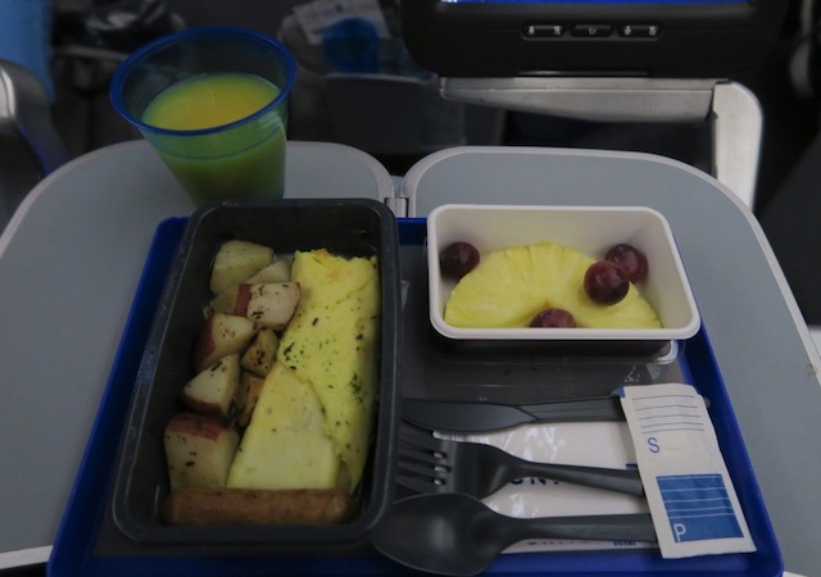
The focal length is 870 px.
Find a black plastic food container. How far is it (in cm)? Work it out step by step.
Position in the image: (176, 368)
Opposite edges: (189, 543), (317, 201)
Span in the image = sqrt((317 - 189)^2 + (543 - 201)^2) = 365 px
Physical span ≈ 15.2 cm
Distance = focal length * physical span / span in the image = 870 * 15.2 / 365 = 36.2 cm
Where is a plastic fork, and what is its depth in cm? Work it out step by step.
Position in the image: (491, 468)
Opposite edges: (399, 460), (640, 481)
Span in the image = sqrt((640 - 399)^2 + (481 - 460)^2) = 242 px
Physical span ≈ 10.2 cm
Distance = focal length * physical span / span in the image = 870 * 10.2 / 242 = 36.7 cm
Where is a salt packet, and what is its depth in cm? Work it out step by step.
Position in the image: (684, 472)
Opposite edges: (649, 385), (715, 553)
Span in the image = sqrt((715 - 649)^2 + (553 - 385)^2) = 180 px
Physical span ≈ 7.6 cm
Distance = focal length * physical span / span in the image = 870 * 7.6 / 180 = 36.7 cm
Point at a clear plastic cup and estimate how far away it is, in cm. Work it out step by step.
Position in the image: (212, 109)
Opposite edges: (150, 42), (284, 187)
Span in the image = sqrt((284 - 150)^2 + (187 - 42)^2) = 197 px
Physical span ≈ 10.2 cm
Distance = focal length * physical span / span in the image = 870 * 10.2 / 197 = 45.0 cm
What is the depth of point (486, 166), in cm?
51.6
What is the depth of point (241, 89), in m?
0.461
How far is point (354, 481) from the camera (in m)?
0.348
